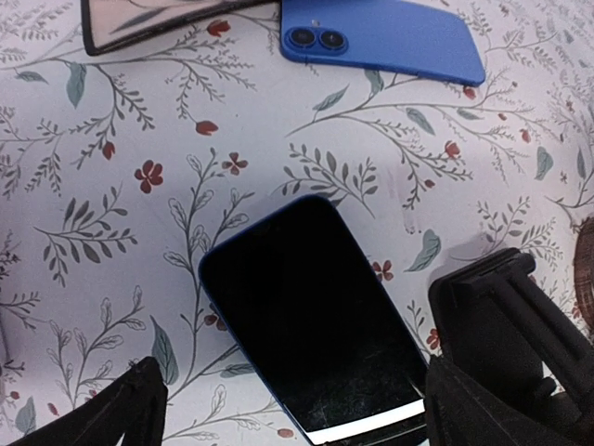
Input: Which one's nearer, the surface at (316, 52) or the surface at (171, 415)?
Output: the surface at (171, 415)
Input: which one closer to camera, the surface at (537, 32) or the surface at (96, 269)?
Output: the surface at (96, 269)
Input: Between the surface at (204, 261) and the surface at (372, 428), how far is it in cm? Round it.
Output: 12 cm
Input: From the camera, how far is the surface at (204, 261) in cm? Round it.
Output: 14 cm
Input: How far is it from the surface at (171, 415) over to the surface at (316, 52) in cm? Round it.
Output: 21 cm
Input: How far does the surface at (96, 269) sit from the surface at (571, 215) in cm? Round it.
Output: 32 cm
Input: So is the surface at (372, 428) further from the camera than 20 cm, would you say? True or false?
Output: false
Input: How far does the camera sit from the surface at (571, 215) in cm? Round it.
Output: 18 cm
